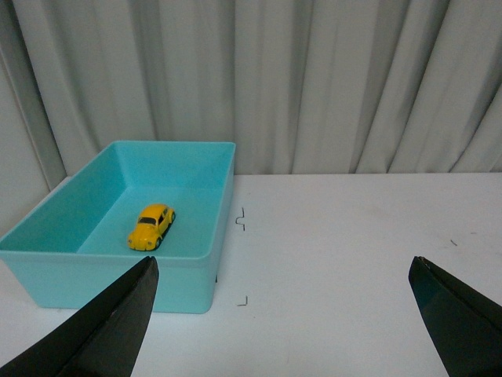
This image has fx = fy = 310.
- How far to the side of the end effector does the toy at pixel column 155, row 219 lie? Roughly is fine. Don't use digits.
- left six inches
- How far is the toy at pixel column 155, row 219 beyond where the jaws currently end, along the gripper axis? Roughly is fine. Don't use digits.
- twelve inches
